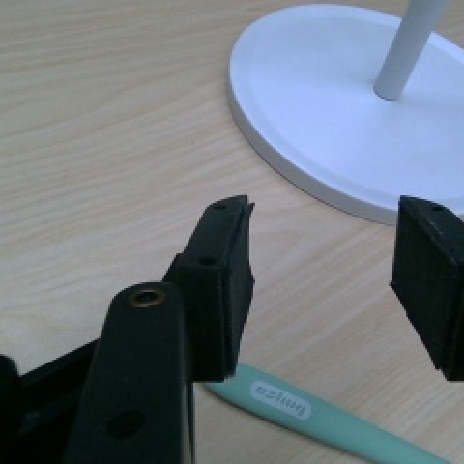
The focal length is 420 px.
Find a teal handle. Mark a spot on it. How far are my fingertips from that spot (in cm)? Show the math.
Where the fingertips would meet: at (331, 260), depth ≈ 11.4 cm
Teal handle: at (254, 391), depth ≈ 15.8 cm
Forward = object depth - fingertip depth = 15.8 - 11.4 = 4.4 cm
Right of the fingertips ≈ -2.5 cm
Down from the fingertips ≈ 5.2 cm
Total distance = √(forward² + right² + down²) = √(4.4² + (-2.5)² + 5.2²) = 7.3 cm
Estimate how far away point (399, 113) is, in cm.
27.1
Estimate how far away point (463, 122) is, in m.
0.281
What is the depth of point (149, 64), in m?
0.262
